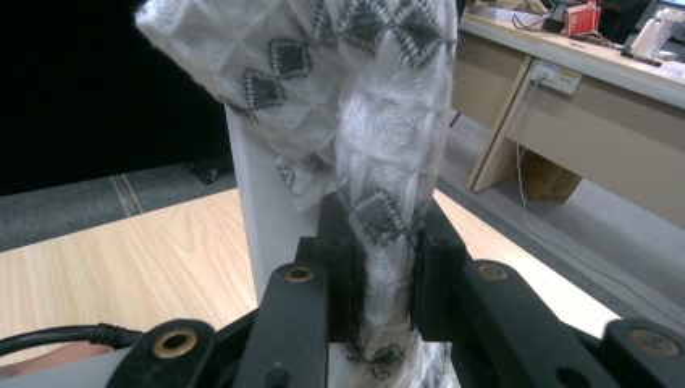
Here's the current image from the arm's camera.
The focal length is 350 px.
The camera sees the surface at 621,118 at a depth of 1.25 metres.
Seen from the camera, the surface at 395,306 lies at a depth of 0.08 metres.
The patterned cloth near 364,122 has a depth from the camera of 0.07 metres.
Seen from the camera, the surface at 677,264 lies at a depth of 1.61 metres.
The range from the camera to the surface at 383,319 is 0.08 metres.
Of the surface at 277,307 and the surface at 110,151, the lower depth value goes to the surface at 277,307.
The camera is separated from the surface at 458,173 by 1.94 metres.
